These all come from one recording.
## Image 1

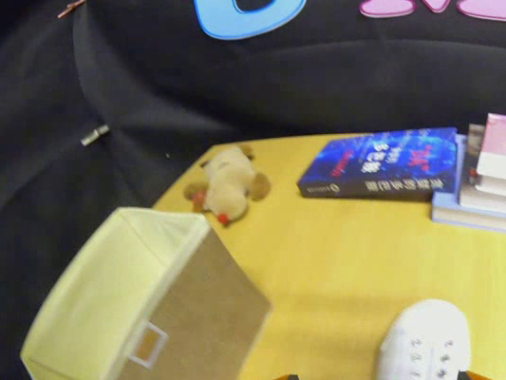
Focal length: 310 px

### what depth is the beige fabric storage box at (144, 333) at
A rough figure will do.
23 cm

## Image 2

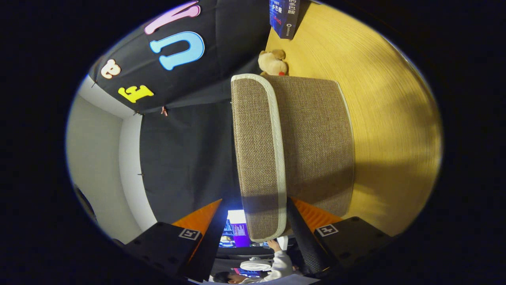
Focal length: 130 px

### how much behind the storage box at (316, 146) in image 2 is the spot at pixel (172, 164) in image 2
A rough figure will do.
82 cm

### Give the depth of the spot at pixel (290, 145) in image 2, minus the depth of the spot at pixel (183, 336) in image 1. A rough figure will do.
-11 cm

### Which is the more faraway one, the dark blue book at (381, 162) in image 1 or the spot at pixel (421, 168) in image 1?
the dark blue book at (381, 162) in image 1

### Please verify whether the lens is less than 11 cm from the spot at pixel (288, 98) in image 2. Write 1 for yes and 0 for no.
0

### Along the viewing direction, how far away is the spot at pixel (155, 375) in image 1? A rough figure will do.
23 cm

